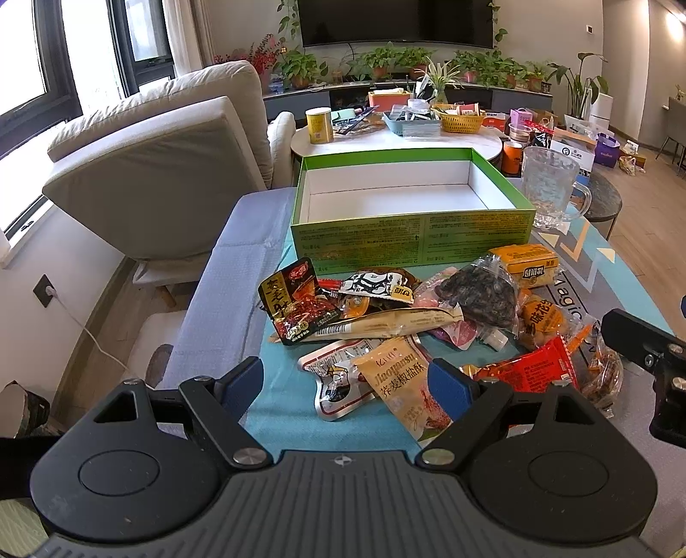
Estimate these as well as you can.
Query: To grasp the red-and-black packet at pixel (294,299), what opening width is needed? Reply in plain English.
Result: I'd estimate 56 mm.
Query: camera to the red-and-black packet at pixel (294,299) distance pls
Reply in plain English.
Result: That's 307 mm.
Query: Which of the two, the green box or the wall-mounted television, is further from the camera? Reply in plain English.
Result: Looks like the wall-mounted television.
Query: How far from the camera would you say the yellow packet at pixel (394,368) is? Reply in plain English.
Result: Looks like 234 mm.
